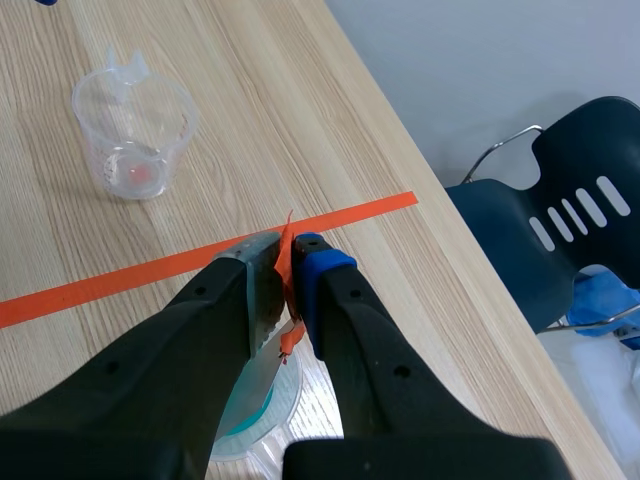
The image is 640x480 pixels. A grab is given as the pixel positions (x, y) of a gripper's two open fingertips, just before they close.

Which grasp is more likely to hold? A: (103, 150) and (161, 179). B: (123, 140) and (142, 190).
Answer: B

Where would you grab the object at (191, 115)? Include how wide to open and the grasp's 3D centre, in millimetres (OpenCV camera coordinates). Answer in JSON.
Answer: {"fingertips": [[68, 99], [112, 112]], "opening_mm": 34, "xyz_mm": [-201, -113, 331]}

